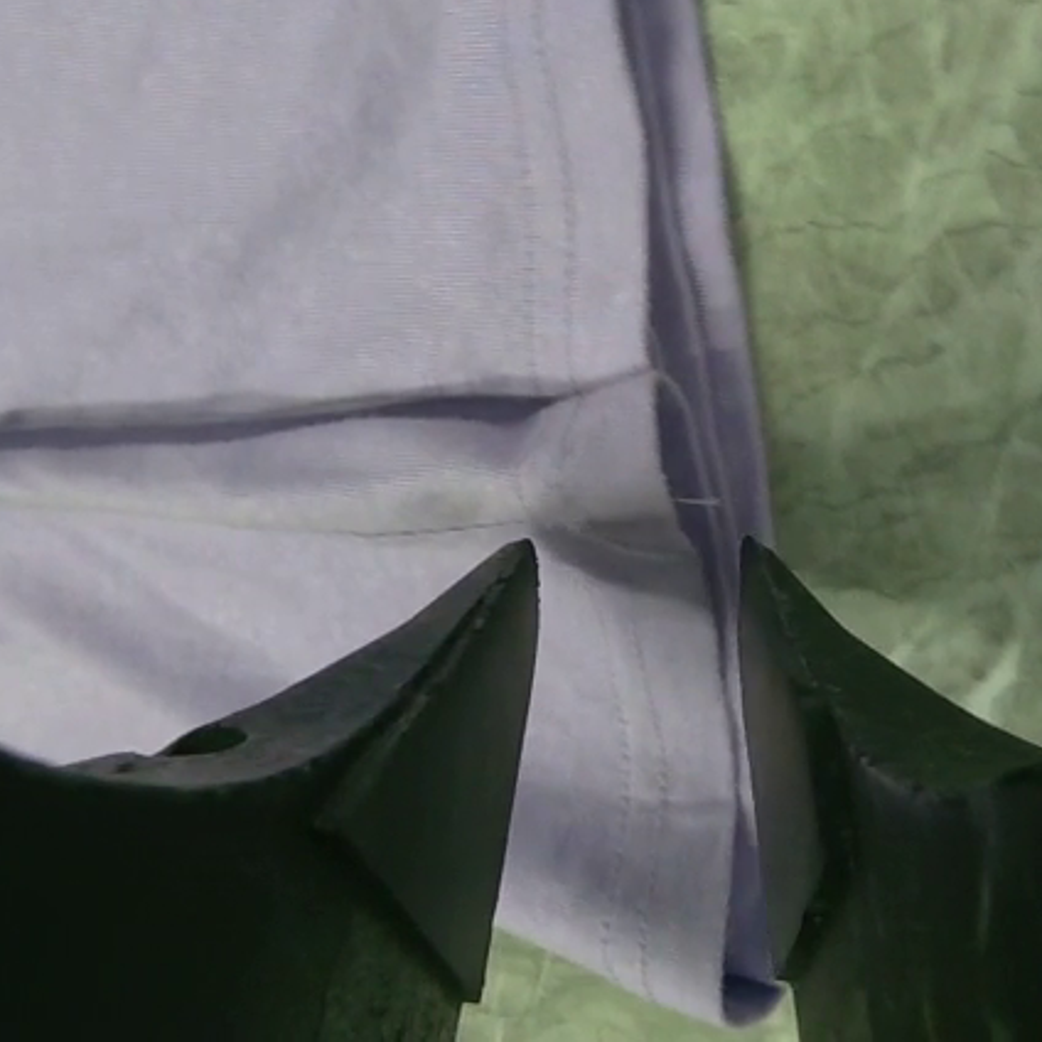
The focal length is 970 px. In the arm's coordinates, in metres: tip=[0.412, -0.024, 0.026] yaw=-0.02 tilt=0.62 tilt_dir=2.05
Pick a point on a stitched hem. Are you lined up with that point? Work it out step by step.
Stitched hem: at (684, 477)
Where the gripper would land if it went straight down: (647, 550)
Gap right in the picture ≈ 0.006 m
Gap up in the picture ≈ 0.013 m
Picture right, in the arm's axes = (cos(yaw), sin(yaw)) = (cos(-0.02), sin(-0.02)) = (1.000, -0.020)
Picture up, in the arm's axes = (-sin(yaw), cos(yaw)) = (0.020, 1.000)
Move = gap right · picture right + gap up · picture up = 0.006 · (1.000, -0.020) + 0.013 · (0.020, 1.000) = (0.006, 0.013) m
Goal = tip + move = (0.412, -0.024) + (0.006, 0.013) = (0.418, -0.011) m
Distance to move = √(0.006² + 0.013²) = 0.014 m
Lined up (within 0.02 m)? 0.014 < 0.02, so yes
